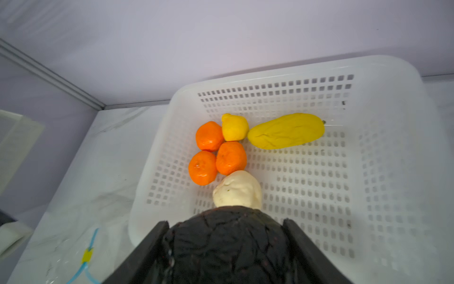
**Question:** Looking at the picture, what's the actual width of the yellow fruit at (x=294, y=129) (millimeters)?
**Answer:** About 48 millimeters

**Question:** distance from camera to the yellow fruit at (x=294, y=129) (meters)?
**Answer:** About 0.252 meters

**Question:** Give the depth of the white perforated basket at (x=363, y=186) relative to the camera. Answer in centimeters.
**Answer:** About 22.3 centimeters

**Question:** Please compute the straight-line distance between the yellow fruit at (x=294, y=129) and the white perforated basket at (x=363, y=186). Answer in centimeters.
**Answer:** About 11.8 centimeters

